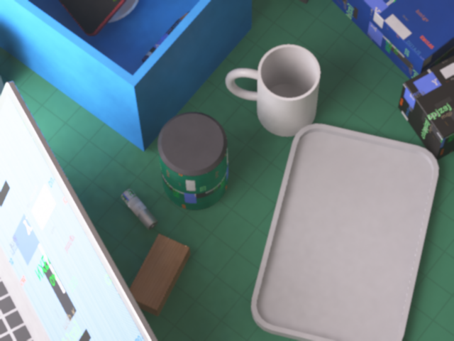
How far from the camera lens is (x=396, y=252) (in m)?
1.586

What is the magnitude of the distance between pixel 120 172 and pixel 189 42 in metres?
0.183

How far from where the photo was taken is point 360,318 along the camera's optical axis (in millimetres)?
1558

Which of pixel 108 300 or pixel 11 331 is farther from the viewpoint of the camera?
pixel 11 331

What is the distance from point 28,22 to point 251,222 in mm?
329

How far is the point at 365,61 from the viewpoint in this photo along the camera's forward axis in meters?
1.679

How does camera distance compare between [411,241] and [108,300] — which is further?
[411,241]

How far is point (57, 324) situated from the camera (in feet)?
4.953

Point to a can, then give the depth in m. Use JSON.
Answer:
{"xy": [194, 160], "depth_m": 1.514}

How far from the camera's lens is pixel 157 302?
154.4cm

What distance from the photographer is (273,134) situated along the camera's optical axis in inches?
64.76

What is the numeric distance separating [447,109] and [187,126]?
0.950 ft

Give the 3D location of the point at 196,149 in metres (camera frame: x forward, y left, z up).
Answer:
(1.519, 0.032, 0.022)

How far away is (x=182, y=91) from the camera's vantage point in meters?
1.623

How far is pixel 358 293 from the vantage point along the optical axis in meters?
1.569

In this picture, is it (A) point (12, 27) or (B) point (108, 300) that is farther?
(A) point (12, 27)

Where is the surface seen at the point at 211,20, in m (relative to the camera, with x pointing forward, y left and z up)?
(1.558, 0.017, 0.162)

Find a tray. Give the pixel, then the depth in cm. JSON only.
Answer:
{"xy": [345, 237], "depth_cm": 159.4}

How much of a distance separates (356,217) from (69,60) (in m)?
0.360
